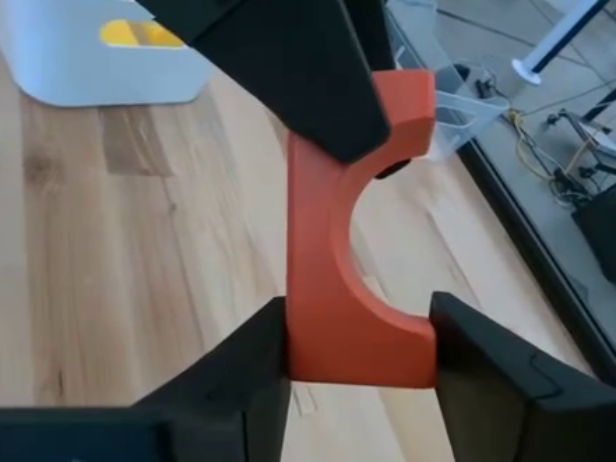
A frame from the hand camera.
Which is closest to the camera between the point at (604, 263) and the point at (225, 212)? the point at (225, 212)
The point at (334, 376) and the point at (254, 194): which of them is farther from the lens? the point at (254, 194)
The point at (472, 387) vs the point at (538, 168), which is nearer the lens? the point at (472, 387)
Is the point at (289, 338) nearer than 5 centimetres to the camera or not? nope
